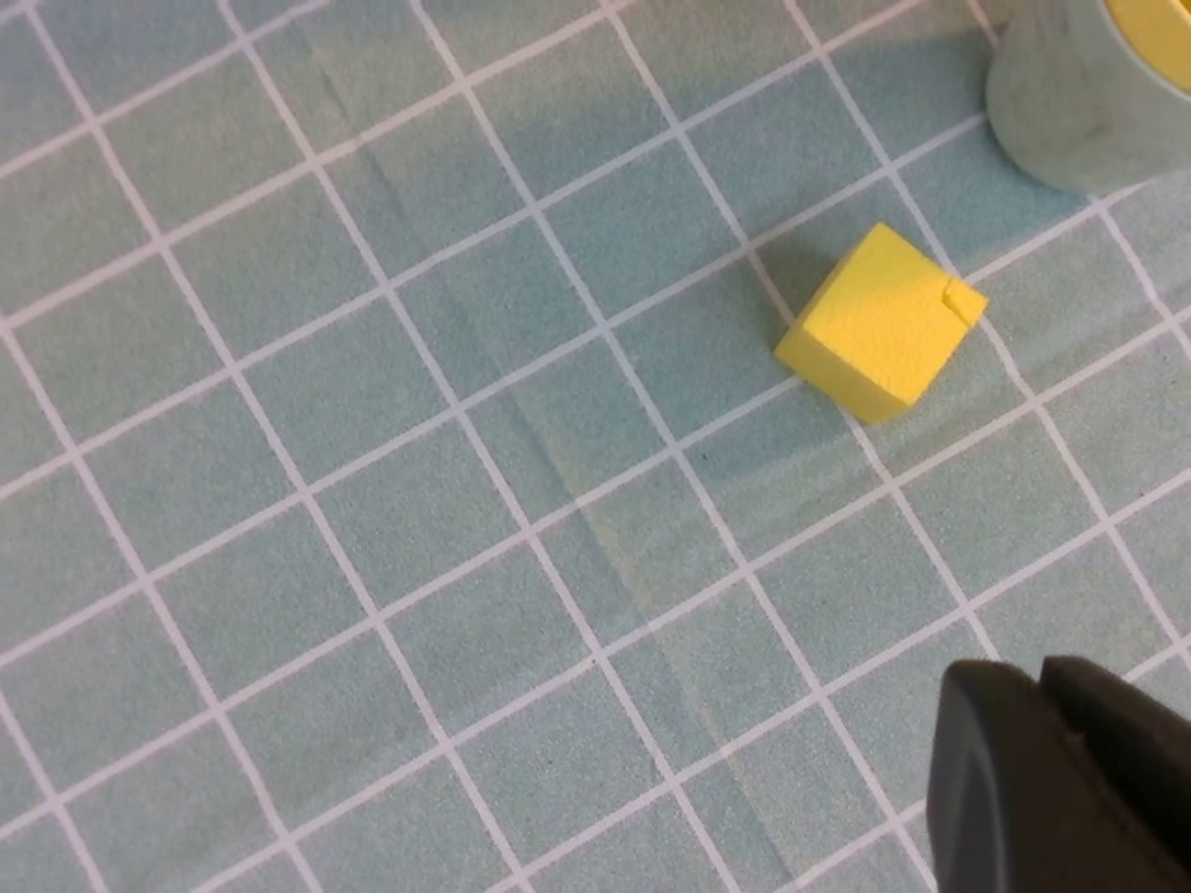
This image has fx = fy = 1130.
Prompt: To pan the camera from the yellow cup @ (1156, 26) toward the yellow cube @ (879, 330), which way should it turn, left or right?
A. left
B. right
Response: A. left

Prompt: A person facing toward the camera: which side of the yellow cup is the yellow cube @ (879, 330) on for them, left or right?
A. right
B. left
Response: A. right

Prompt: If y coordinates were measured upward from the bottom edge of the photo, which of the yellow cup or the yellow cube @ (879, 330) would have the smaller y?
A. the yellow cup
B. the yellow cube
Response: B. the yellow cube

